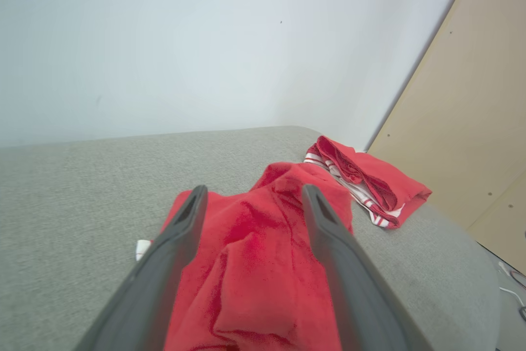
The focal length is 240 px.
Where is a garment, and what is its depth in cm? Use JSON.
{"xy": [385, 191], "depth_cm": 33.5}
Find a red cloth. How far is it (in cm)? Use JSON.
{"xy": [253, 305], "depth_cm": 10.6}
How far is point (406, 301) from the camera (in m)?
0.241
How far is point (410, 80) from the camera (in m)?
1.103
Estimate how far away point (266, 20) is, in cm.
53.7
